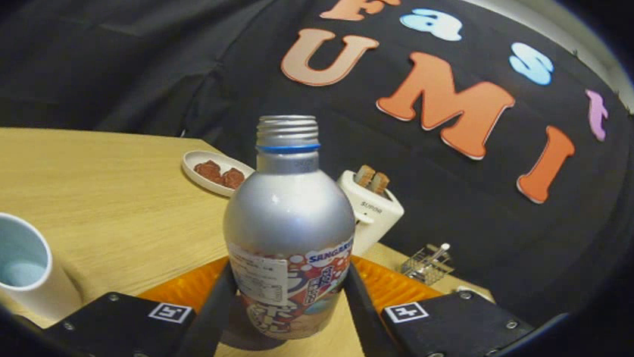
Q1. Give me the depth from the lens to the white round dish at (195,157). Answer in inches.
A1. Roughly 21.9 in.

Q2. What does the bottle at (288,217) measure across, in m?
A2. Roughly 0.060 m.

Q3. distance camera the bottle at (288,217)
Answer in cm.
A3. Roughly 9.6 cm.

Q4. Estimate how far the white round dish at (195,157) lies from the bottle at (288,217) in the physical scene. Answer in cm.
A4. Roughly 51.1 cm.

